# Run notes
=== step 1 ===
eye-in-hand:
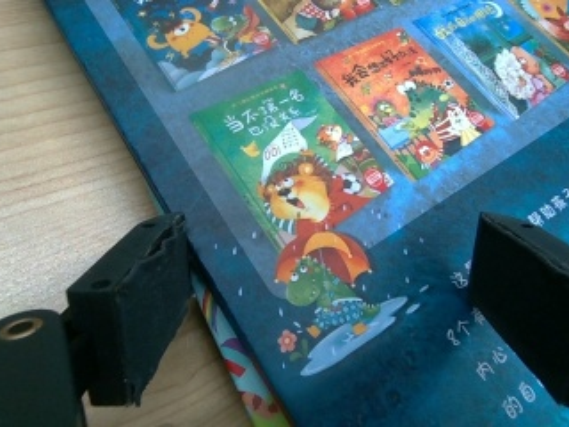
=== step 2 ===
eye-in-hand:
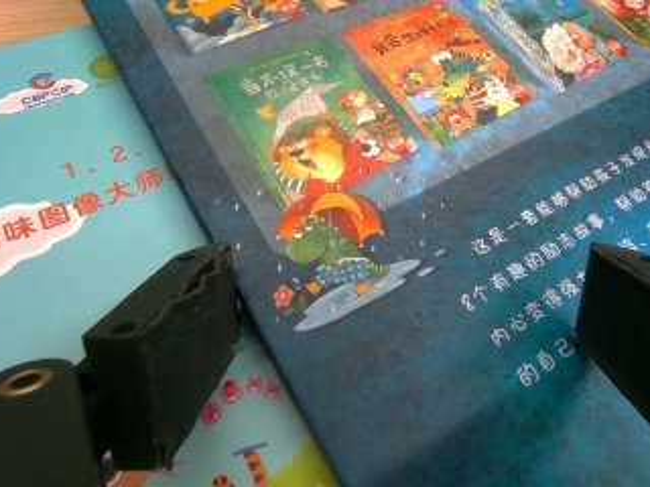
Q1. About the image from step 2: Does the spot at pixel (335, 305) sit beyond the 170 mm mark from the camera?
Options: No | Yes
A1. No

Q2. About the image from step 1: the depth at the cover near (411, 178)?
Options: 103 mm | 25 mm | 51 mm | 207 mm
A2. 103 mm

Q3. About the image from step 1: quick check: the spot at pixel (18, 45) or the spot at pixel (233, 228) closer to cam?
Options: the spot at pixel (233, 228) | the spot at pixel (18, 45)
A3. the spot at pixel (233, 228)

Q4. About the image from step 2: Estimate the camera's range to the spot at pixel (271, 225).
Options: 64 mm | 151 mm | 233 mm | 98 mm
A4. 98 mm

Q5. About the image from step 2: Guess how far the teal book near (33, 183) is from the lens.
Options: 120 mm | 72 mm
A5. 120 mm

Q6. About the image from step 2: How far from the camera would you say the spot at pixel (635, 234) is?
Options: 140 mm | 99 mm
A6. 99 mm

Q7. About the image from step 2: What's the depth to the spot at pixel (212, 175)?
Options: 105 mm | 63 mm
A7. 105 mm

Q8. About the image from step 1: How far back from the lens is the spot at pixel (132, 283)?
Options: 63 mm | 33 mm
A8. 63 mm

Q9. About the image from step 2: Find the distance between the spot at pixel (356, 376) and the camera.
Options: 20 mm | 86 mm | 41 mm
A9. 86 mm

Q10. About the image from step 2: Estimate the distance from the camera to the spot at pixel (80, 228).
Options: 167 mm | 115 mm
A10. 115 mm

